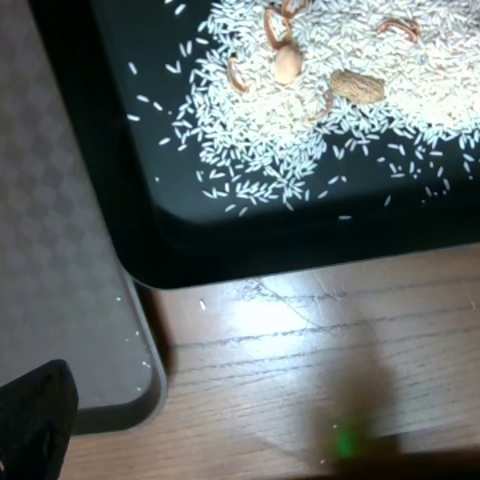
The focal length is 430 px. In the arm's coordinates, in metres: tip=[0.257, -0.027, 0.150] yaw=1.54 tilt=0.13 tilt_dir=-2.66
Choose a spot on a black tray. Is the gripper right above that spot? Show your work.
Black tray: at (187, 246)
Going straight down, the gripper lands at: (300, 212)
Offset right in the image: about -0.067 m
Offset up in the image: about -0.022 m
Image right, in the arm's axes = (cos(yaw), sin(yaw)) = (cos(1.54), sin(1.54)) = (0.031, 1.000)
Image up, in the arm's axes = (-sin(yaw), cos(yaw)) = (-1.000, 0.031)
Move = offset right * image right + offset up * image up = -0.067 * (0.031, 1.000) + (-0.022) * (-1.000, 0.031) = (0.020, -0.068) m
Goal = tip + move = (0.257, -0.027) + (0.020, -0.068) = (0.277, -0.095) m
Distance to move = sqrt(0.020^2 + (-0.068)^2) = 0.071 m
Lined up (within 0.02 m)? 0.071 >= 0.02, so no
